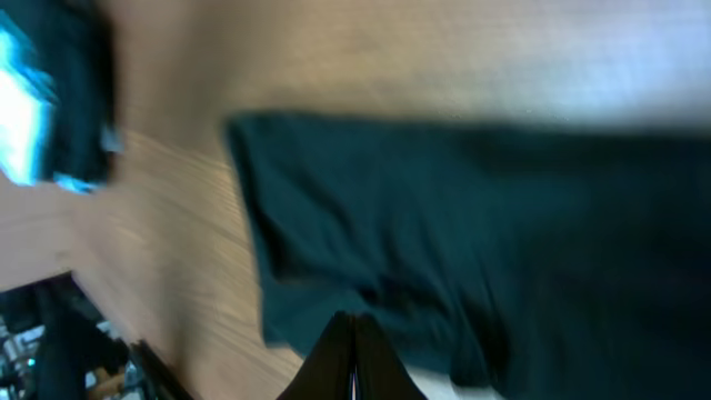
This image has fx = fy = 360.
Which is the closer of the two, the spot at pixel column 550, row 189 or the spot at pixel column 297, row 267?
Answer:
That would be the spot at pixel column 550, row 189.
Between the spot at pixel column 470, row 183 and the spot at pixel column 56, row 200, what's closest to the camera?
Answer:
The spot at pixel column 470, row 183 is closer.
checking depth order, the spot at pixel column 673, row 131 or the spot at pixel column 307, row 43 nearer the camera?
Answer:
That would be the spot at pixel column 673, row 131.
Range to the spot at pixel column 406, row 325?
Answer:
Around 21.9 centimeters.
Find the distance between the spot at pixel column 470, row 183 and the spot at pixel column 307, row 43.
Answer:
About 16.1 centimeters apart.
